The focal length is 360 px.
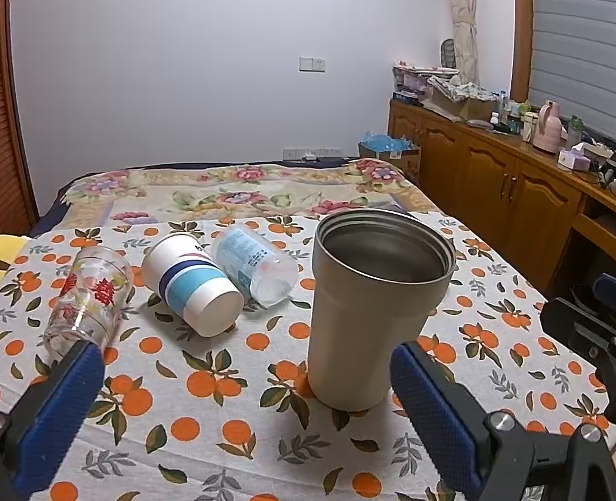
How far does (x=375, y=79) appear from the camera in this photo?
225.7 cm

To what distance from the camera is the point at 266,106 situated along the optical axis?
7.020 ft

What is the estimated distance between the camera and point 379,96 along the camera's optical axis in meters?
2.34

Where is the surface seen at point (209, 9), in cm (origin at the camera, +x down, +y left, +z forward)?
(-140.6, 51.6, 171.0)

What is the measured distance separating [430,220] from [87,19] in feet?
6.97

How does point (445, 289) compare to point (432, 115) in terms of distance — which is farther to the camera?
point (432, 115)

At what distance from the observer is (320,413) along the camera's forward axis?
0.843 feet

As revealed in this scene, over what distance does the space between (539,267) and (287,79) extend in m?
1.77

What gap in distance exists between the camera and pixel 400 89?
7.491 feet

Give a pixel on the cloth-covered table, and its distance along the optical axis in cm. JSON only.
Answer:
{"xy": [228, 488], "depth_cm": 19.3}

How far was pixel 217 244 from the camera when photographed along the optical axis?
36.8 cm

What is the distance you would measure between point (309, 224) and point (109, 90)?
192.0 cm

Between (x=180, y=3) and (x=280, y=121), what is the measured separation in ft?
3.23

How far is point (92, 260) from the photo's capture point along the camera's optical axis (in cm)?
28.4

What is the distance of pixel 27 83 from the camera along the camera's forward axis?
1.52 metres

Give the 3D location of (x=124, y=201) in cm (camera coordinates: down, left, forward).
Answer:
(-16.5, 61.1, 109.4)

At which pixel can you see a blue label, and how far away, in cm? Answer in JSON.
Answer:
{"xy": [250, 264], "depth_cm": 34.0}

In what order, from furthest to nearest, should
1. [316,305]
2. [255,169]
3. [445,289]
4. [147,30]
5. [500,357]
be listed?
[147,30]
[255,169]
[500,357]
[316,305]
[445,289]

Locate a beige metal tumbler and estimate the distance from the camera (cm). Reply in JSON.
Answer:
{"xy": [368, 311], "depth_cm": 19.5}

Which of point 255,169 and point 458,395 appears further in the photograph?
point 255,169
